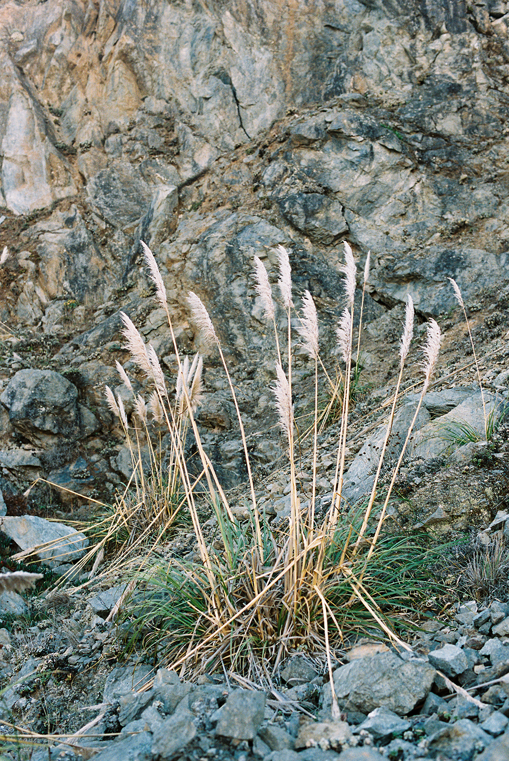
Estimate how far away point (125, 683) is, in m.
3.129
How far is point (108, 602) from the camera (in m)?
4.434
